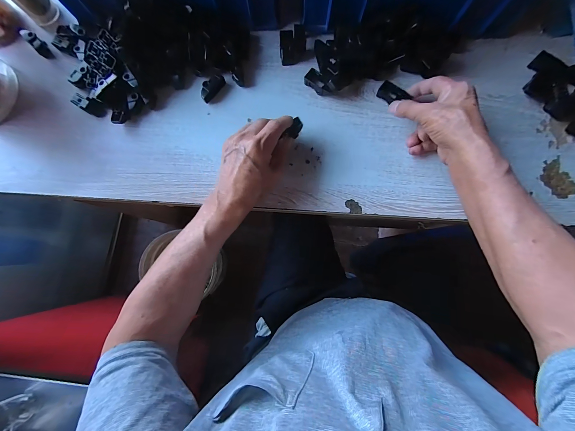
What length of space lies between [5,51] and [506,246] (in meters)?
0.787

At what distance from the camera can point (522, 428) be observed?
0.223m

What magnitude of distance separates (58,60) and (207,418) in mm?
583

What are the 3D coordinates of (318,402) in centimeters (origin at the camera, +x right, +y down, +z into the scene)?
(3.0, 18.0, 24.4)

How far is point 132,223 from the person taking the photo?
1.115 meters

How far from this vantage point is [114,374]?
266 mm

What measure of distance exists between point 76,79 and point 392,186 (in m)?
0.517

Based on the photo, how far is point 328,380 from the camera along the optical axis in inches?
11.04

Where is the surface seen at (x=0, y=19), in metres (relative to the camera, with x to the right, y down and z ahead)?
(-0.463, -0.316, 0.409)

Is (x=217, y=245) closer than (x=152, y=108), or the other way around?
(x=217, y=245)

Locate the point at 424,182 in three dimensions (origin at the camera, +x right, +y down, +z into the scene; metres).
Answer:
(0.204, -0.049, 0.378)

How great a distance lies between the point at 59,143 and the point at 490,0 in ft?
2.161

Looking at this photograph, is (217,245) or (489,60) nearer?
(217,245)

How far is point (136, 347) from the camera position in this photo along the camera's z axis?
28.5 cm

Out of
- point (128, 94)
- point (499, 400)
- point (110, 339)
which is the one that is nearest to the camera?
point (499, 400)

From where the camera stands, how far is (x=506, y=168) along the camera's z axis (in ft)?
0.903

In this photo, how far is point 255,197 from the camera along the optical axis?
33.4cm

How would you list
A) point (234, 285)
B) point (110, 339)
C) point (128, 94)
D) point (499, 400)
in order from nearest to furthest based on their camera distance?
point (499, 400), point (110, 339), point (128, 94), point (234, 285)

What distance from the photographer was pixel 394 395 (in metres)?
0.243

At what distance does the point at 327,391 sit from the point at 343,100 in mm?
392

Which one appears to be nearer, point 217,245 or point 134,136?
point 217,245

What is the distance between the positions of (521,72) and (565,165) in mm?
159

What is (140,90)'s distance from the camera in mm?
382
